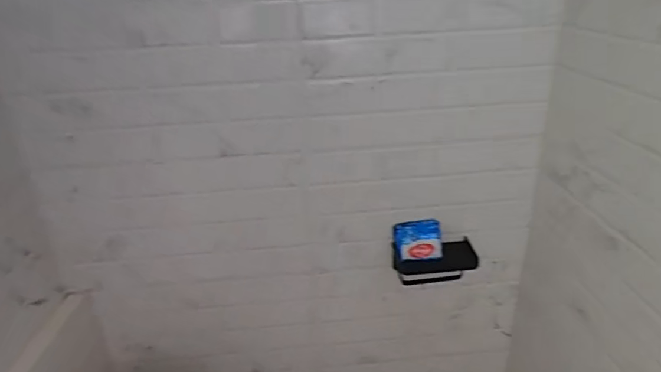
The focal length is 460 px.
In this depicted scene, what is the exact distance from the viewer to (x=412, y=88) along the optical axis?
0.921 meters

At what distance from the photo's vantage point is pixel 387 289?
1086mm

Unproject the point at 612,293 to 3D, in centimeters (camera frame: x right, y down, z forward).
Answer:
(48.5, 18.4, 79.3)

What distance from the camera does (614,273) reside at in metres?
0.781

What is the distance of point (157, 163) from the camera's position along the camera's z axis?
3.124ft

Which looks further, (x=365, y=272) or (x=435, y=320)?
(x=435, y=320)

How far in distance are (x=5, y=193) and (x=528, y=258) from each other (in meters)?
1.094

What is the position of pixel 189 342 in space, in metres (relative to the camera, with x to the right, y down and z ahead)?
(-0.353, 0.392, 1.155)

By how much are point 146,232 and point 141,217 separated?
0.157 ft

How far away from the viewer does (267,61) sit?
2.822ft

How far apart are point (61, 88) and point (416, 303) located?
0.921 meters

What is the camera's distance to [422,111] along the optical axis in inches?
37.27

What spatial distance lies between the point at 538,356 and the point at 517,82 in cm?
64.4

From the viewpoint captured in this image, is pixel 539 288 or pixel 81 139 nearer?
pixel 81 139

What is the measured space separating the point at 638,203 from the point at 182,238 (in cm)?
90.3

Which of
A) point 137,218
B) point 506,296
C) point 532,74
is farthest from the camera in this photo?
point 506,296

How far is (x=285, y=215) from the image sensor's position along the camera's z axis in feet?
3.406

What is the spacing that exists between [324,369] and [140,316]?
487 mm

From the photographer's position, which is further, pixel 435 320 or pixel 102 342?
pixel 435 320

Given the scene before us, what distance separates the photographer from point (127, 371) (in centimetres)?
108.5

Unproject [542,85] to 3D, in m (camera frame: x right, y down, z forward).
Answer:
(0.424, -0.200, 0.923)

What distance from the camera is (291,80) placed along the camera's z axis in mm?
876

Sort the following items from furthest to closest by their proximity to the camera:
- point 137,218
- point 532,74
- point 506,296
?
1. point 506,296
2. point 137,218
3. point 532,74
